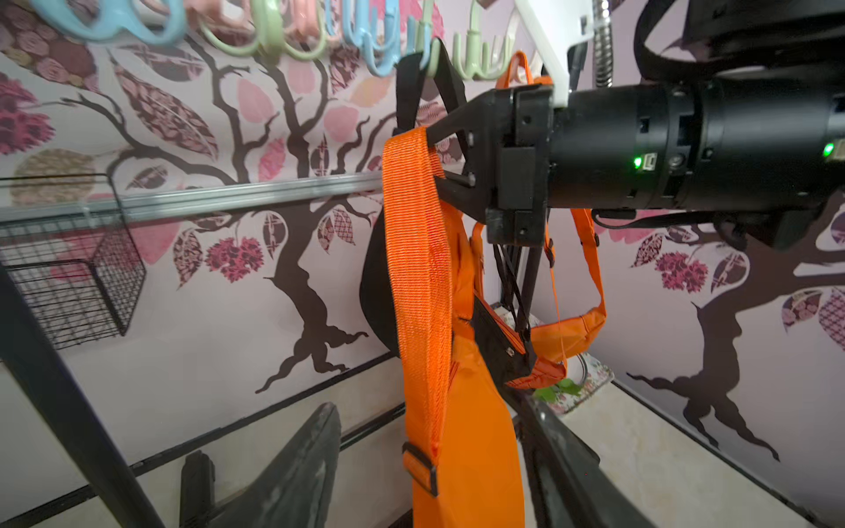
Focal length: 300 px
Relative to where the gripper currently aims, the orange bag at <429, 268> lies 0.003 m to the right and 0.003 m up.
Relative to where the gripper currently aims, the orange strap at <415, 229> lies 0.006 m to the left and 0.020 m up.
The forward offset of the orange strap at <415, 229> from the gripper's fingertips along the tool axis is 0.101 m.
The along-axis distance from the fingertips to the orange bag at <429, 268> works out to 0.088 m.
